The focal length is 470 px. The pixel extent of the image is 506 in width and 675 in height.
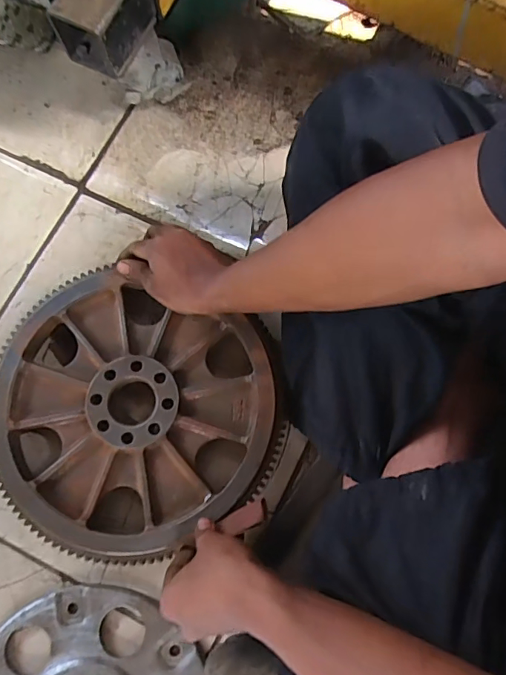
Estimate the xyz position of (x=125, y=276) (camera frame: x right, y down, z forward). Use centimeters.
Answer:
(-14.1, -6.7, 53.6)

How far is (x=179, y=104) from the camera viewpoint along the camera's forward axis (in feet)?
2.15

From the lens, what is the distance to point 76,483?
49.8cm

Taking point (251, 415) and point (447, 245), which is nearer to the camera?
point (447, 245)

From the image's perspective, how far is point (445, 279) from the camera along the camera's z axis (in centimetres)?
30.4

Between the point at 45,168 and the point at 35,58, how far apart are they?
15.8cm

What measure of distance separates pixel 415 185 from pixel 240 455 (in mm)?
349

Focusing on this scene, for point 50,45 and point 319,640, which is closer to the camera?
point 319,640

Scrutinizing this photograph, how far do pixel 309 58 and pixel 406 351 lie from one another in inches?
18.67

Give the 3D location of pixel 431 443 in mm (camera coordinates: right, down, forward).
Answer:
(158, 95, 411)

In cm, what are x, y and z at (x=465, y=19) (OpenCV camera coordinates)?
(21.3, -31.7, 47.9)

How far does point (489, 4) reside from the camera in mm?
459

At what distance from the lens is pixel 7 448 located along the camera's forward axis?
503 millimetres

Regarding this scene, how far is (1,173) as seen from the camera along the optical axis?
0.64 m

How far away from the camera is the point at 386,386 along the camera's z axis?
1.388ft

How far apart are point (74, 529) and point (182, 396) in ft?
0.56

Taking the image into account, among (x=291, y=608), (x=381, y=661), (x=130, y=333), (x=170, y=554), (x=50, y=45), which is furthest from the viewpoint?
(x=50, y=45)

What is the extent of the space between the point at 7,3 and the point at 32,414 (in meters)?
0.48

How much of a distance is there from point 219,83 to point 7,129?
0.29 metres

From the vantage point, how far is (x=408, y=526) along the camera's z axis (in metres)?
0.37

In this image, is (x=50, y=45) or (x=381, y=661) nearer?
(x=381, y=661)

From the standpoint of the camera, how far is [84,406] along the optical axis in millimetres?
516

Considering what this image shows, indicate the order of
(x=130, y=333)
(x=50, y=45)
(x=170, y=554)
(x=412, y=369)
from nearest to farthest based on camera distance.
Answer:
1. (x=412, y=369)
2. (x=170, y=554)
3. (x=130, y=333)
4. (x=50, y=45)
